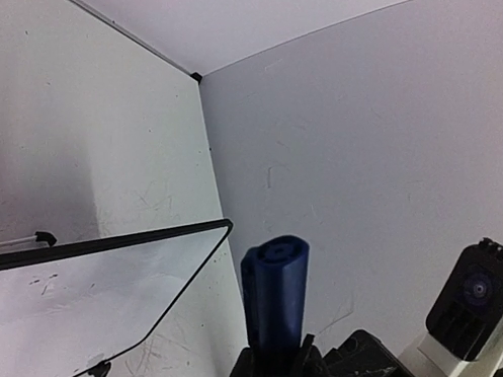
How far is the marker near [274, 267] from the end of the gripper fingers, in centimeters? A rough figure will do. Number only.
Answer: 4
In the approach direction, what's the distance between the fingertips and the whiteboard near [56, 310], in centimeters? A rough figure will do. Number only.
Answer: 5
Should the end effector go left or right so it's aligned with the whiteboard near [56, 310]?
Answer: left
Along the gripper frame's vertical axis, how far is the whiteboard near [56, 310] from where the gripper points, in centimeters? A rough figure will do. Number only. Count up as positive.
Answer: -5
